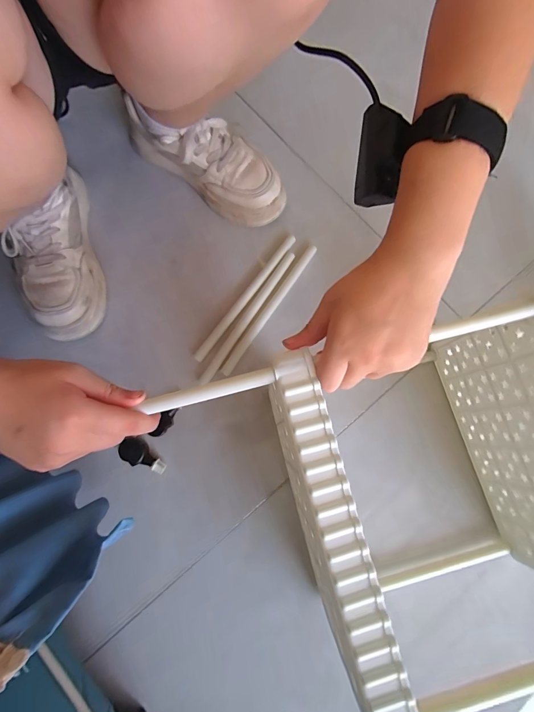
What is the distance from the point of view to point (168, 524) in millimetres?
417

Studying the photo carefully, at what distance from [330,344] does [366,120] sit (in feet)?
0.610

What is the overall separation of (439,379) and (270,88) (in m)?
0.500

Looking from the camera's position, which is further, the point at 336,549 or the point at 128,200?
the point at 128,200

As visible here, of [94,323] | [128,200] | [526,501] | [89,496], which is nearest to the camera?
[526,501]

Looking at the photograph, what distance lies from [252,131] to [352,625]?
25.31 inches

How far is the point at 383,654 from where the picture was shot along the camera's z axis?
0.225 m

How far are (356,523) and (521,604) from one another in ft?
1.167

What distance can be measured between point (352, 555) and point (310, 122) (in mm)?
567

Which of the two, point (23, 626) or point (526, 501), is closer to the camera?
point (23, 626)

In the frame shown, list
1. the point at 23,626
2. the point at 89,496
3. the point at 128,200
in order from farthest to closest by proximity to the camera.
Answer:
the point at 128,200 > the point at 89,496 > the point at 23,626

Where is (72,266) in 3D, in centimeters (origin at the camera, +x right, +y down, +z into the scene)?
(-24.8, -11.4, 43.1)

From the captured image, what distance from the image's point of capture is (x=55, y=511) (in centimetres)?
34.8

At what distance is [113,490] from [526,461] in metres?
0.459

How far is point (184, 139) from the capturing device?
423mm

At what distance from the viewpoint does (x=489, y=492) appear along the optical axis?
0.417 meters

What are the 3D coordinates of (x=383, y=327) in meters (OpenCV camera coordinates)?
(0.083, -0.020, 0.241)

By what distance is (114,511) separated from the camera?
0.401m

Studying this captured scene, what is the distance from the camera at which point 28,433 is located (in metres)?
0.235

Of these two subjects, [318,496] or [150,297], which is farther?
[150,297]

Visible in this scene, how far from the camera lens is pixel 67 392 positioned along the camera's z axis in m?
0.242

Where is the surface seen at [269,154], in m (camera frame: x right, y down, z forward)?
(0.004, -0.330, 0.551)

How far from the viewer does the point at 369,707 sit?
21.8 centimetres
